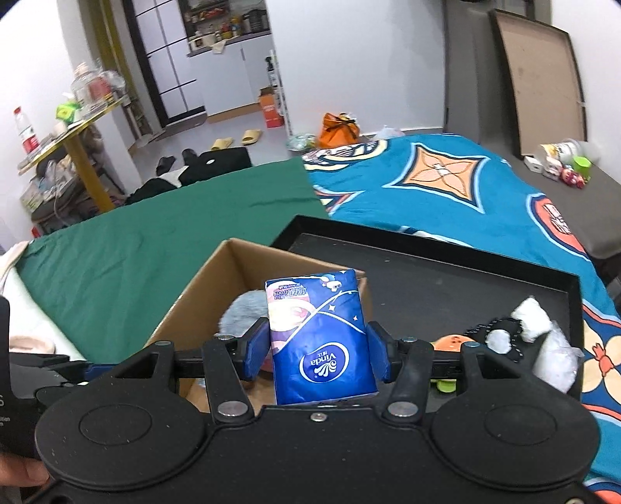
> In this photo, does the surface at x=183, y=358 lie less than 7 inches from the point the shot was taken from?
Yes.
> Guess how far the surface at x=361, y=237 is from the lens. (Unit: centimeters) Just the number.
39.0
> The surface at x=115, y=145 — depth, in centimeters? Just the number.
137.3
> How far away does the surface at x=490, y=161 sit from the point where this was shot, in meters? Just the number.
0.495
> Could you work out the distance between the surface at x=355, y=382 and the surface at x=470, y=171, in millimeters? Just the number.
509
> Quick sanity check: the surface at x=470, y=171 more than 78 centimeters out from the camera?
No.
